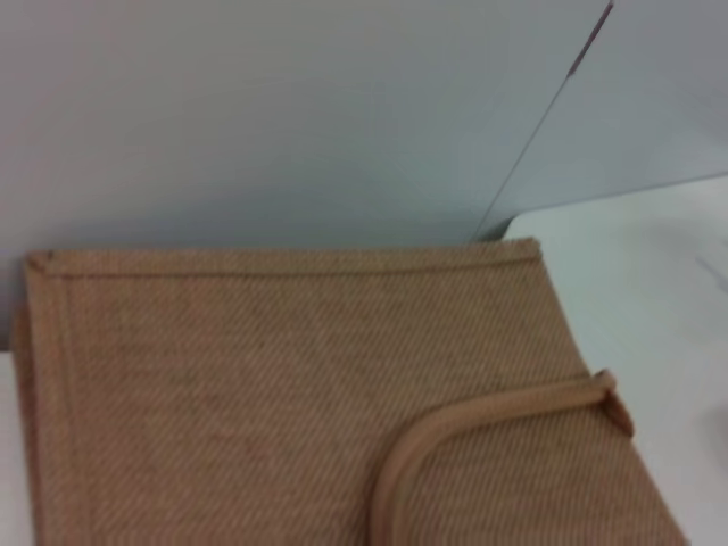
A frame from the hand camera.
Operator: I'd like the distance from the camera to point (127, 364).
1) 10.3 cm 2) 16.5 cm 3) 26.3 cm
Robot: 3)
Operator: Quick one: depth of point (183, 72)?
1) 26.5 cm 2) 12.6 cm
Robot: 1)
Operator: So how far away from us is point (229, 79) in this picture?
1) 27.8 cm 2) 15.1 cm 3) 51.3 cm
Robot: 1)
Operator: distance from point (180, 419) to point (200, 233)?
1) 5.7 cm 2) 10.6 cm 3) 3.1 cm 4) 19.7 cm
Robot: 2)
